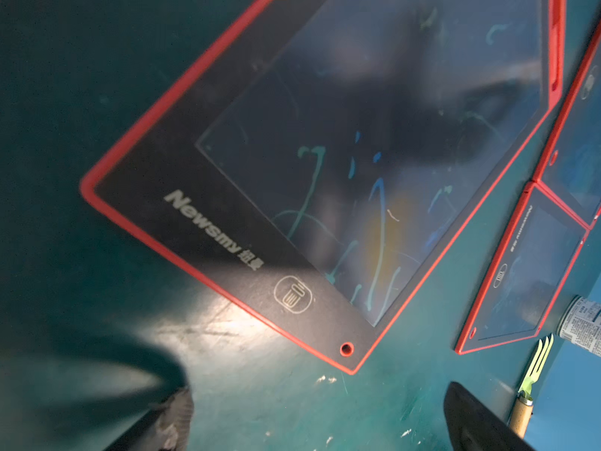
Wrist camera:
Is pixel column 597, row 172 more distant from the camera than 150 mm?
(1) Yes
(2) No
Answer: 1
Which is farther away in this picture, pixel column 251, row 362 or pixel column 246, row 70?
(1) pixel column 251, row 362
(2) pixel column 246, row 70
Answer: 1
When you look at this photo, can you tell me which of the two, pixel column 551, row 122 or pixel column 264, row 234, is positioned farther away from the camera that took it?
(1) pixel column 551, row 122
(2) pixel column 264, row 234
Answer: 1
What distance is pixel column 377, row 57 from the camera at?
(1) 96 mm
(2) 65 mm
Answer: 1
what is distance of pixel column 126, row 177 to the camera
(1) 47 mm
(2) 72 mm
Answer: 2
